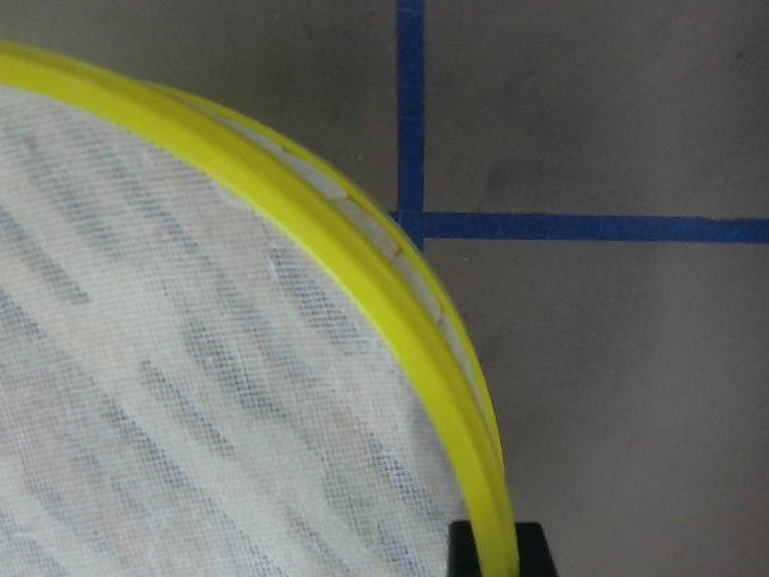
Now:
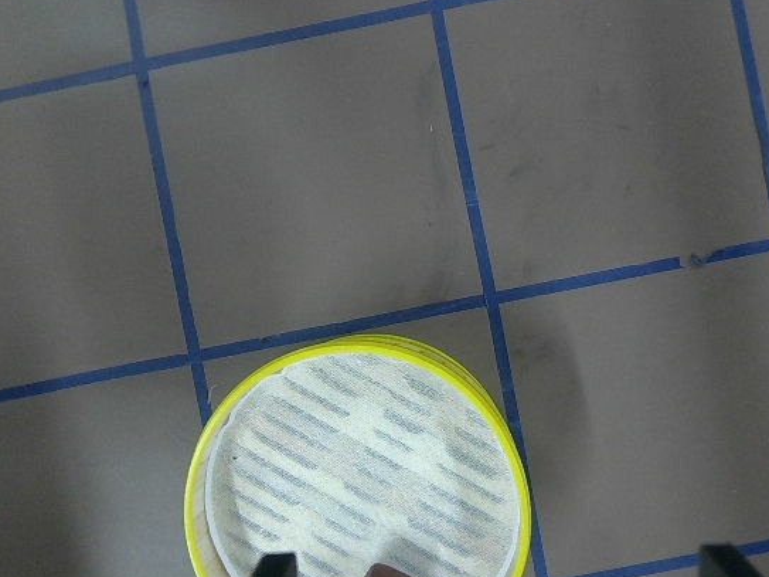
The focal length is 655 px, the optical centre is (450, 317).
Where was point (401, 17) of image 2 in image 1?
out of view
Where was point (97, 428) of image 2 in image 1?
out of view
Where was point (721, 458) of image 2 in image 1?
out of view
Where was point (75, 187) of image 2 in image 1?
out of view
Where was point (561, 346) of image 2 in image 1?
[528, 345]
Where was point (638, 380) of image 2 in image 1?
[651, 433]
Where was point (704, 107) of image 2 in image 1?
out of view
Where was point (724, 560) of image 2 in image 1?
on the gripper
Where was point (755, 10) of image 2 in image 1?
out of view
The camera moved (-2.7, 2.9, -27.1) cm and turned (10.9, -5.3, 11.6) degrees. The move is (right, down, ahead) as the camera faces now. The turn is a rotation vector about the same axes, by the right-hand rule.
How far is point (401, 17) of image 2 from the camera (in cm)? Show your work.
Match in image 1: out of view, so can't triangulate
Depth by eye ≈ 52.5 cm
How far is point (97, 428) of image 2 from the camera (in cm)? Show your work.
Match in image 1: out of view, so can't triangulate
Depth by eye ≈ 53.6 cm
